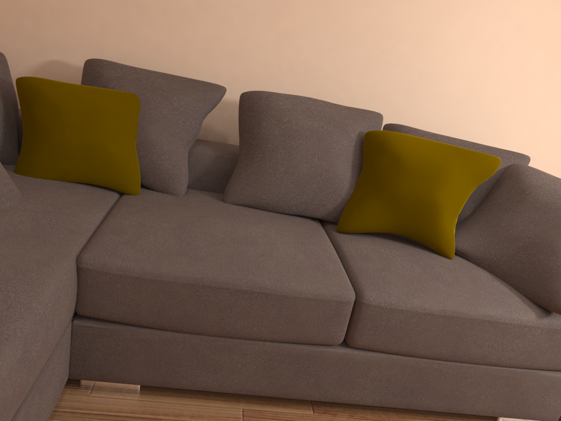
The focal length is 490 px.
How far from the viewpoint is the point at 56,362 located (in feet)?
5.16

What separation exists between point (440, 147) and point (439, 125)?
0.82 m

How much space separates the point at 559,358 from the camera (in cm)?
196

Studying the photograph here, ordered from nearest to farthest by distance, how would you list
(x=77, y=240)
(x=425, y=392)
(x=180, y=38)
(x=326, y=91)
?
1. (x=77, y=240)
2. (x=425, y=392)
3. (x=180, y=38)
4. (x=326, y=91)

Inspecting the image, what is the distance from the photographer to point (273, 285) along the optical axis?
68.1 inches

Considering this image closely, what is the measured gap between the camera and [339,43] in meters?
2.86

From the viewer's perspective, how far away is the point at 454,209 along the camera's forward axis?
7.27 ft

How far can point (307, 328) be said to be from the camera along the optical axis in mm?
1793

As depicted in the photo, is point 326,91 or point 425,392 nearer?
point 425,392

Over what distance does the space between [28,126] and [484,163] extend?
211cm

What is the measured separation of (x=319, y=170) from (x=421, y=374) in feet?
3.34

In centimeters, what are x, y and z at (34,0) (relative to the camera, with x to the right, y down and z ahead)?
(-133, -114, 264)

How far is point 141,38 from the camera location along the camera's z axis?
9.03 feet

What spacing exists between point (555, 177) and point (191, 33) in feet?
6.72

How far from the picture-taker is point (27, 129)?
7.29 ft

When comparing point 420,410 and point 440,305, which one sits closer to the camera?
point 440,305

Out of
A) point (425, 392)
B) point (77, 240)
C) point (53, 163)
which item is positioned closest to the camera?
point (77, 240)

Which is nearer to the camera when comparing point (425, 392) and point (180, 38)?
point (425, 392)

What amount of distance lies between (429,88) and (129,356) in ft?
7.58

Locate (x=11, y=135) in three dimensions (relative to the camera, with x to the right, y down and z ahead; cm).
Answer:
(-129, -36, 233)

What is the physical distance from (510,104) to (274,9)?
160 cm

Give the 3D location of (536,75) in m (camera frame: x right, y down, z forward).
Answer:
(1.60, -0.85, 3.04)

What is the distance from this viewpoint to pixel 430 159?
226cm
